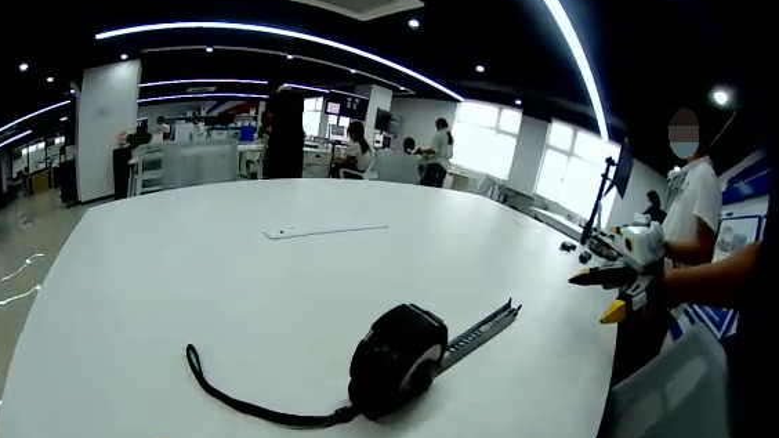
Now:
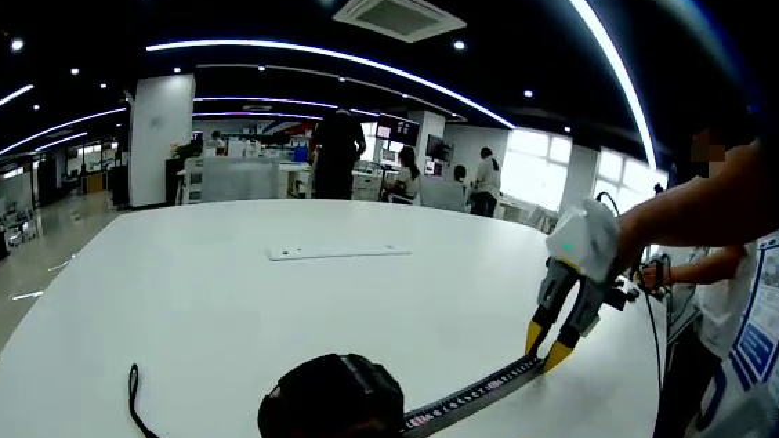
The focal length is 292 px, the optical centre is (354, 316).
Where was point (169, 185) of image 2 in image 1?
[117, 176]
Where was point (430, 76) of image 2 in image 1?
[381, 52]
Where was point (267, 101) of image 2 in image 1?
[212, 82]
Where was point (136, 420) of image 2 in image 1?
[211, 392]
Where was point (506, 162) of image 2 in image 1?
[454, 133]
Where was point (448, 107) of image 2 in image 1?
[396, 81]
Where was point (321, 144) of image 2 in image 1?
[272, 123]
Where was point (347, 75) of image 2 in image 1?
[295, 52]
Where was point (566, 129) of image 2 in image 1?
[517, 101]
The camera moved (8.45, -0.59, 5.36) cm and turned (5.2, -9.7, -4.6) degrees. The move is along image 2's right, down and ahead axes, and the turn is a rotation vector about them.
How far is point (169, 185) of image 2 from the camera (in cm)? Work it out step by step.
Match in image 1: (117, 176)
Lens distortion: too large to triangulate
Depth by eye ~ 380.7 cm
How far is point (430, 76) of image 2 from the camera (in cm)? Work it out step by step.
Match in image 1: (381, 52)
Lens distortion: too large to triangulate
Depth by eye ~ 366.3 cm
